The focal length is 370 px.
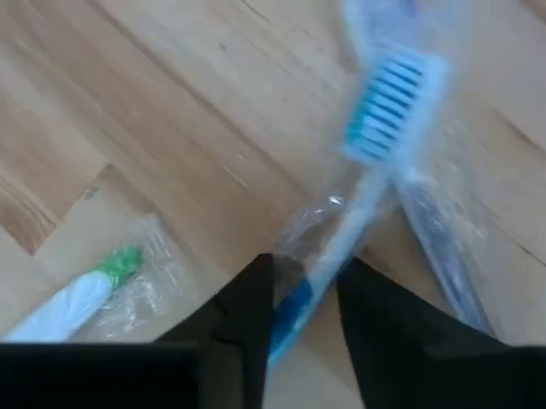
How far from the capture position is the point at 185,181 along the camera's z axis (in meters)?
0.113

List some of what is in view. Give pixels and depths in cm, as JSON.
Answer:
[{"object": "blue-and-white toothbrush", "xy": [367, 188], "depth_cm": 10.4}, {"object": "green-tipped toothbrush", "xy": [90, 294], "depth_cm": 11.7}]

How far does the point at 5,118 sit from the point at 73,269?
0.180ft

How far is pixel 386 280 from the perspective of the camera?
0.278 feet

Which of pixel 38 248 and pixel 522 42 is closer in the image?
pixel 522 42

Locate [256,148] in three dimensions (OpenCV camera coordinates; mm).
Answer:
(-5, -17, 109)

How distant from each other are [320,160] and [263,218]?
0.078ft

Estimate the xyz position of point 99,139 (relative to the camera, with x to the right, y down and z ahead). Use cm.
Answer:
(-5.5, -2.1, 11.6)

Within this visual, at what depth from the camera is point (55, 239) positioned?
120 mm

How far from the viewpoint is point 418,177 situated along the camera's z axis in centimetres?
10.2

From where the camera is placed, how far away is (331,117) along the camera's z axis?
0.106 metres

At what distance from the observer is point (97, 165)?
0.117 meters

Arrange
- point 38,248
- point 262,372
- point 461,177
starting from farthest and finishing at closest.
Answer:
1. point 38,248
2. point 461,177
3. point 262,372

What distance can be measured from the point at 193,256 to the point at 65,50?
3.04 inches

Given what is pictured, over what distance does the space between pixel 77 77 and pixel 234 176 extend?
6.0cm

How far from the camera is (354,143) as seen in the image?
104 mm

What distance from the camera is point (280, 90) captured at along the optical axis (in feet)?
0.352
